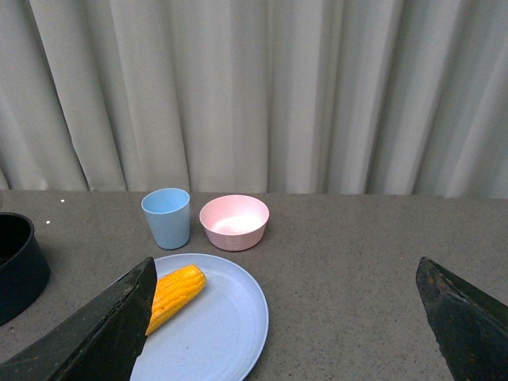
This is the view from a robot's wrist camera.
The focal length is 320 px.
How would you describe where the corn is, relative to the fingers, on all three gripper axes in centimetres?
10.7 centimetres left, 23.6 centimetres down and 21.0 centimetres forward in the hand's frame.
